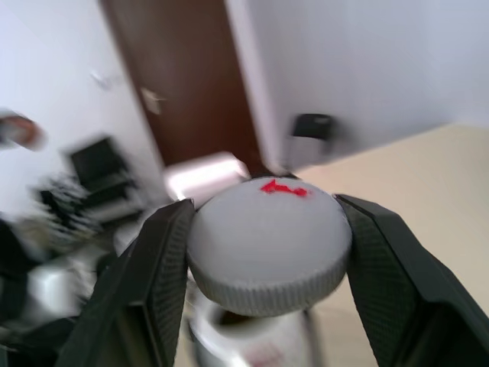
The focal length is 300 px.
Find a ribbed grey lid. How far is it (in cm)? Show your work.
Position in the image: (270, 240)
Endpoints: (188, 246), (349, 246)
Span in pixels = 349 - 188 = 161 px
Actual span ≈ 4.4 cm
Depth = focal length * actual span / span in pixels = 300 * 4.4 / 161 = 8.2 cm
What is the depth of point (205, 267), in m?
0.080
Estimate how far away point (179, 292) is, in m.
0.076
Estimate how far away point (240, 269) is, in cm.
7.8
